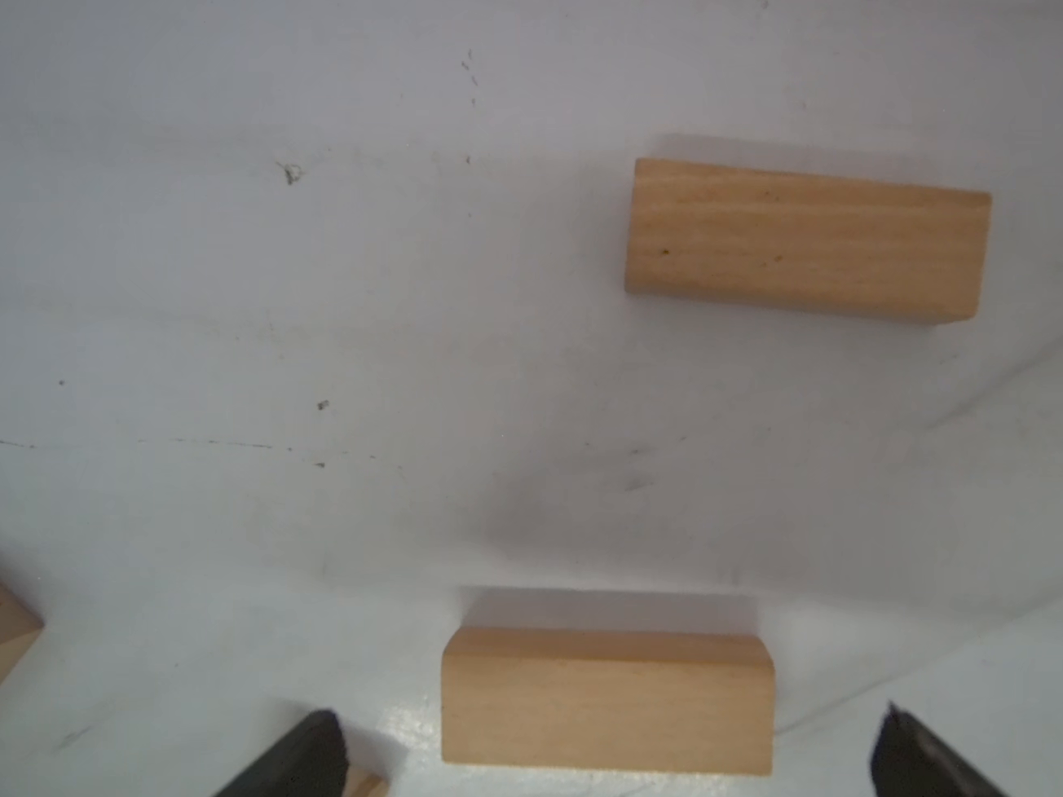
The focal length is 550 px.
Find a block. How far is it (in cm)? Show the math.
Pixel: (735, 234)
Endpoints: (630, 224), (983, 260)
Span in the image = sqrt((983 - 630)**2 + (260 - 224)**2) = 355 px
True span ~ 7.4 cm
Depth = focal length * true span / span in the image = 550 * 7.4 / 355 = 11.5 cm
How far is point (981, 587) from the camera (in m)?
0.132
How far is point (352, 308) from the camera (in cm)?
13.4
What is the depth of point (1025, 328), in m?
0.128
